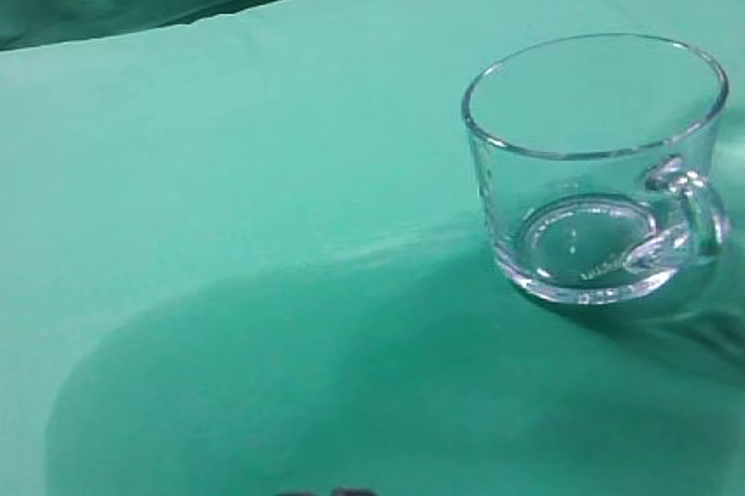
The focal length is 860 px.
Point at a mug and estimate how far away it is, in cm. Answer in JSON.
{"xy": [593, 166], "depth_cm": 28.9}
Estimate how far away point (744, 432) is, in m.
0.283
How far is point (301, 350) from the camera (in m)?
0.355
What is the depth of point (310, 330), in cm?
36.3
